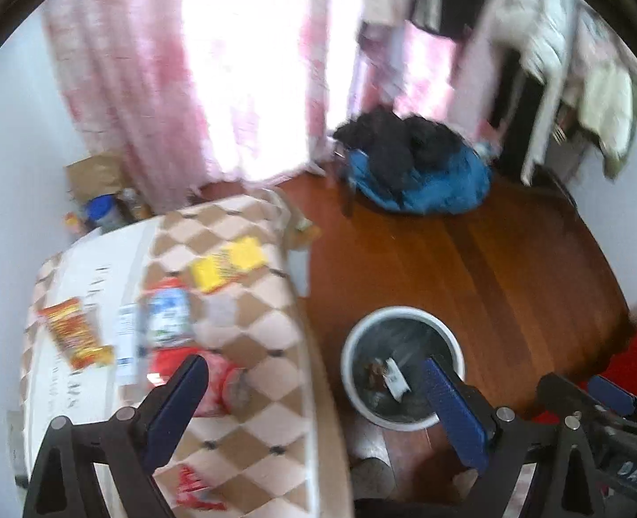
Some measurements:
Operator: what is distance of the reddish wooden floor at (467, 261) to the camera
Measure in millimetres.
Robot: Roughly 954 millimetres.
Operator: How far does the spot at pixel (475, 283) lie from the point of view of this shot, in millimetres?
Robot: Roughly 900 millimetres.
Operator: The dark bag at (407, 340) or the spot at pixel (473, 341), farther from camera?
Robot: The spot at pixel (473, 341).
